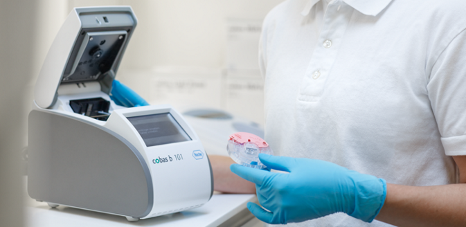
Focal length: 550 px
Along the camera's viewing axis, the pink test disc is 64.5 cm out.
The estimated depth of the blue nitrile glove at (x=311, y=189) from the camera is 60.2 cm.
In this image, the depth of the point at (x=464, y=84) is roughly 58.6 cm.
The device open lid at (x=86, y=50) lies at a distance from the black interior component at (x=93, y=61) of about 3.6 cm.
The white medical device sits 65.7 cm from the camera.
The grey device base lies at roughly 67.1 cm from the camera.
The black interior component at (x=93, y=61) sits 73.6 cm from the camera.
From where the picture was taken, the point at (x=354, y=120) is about 65.6 cm away.
